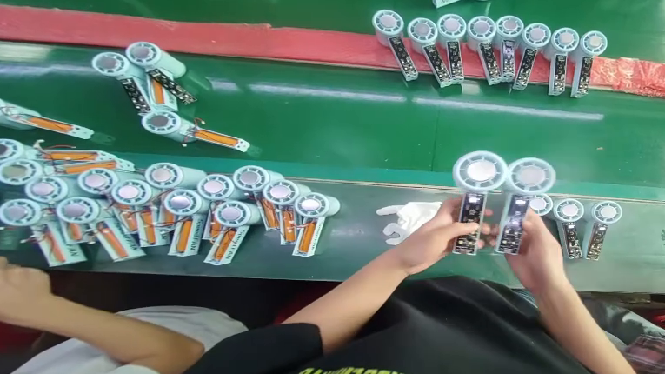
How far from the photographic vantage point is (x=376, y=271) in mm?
297

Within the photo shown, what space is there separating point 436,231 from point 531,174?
0.459 ft

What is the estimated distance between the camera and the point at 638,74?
1.415ft

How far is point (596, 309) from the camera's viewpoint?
0.660m

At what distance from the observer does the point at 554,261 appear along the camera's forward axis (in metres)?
0.223

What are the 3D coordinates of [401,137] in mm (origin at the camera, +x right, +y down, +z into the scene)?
(135, -139, 595)

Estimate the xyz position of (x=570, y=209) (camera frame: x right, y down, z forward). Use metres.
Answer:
(0.402, 0.044, 0.372)

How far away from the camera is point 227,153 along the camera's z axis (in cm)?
73.5

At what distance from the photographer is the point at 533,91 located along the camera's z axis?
1.767ft

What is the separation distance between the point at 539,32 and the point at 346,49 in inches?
15.69

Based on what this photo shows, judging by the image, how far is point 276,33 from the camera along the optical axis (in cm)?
72.9

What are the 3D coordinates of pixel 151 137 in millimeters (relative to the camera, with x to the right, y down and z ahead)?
(-315, -117, 764)

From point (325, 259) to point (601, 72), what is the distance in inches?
31.58

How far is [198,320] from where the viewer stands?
2.672 ft

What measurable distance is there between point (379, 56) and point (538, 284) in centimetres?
65.9

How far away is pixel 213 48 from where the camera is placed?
0.768m

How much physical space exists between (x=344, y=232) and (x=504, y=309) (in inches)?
14.34
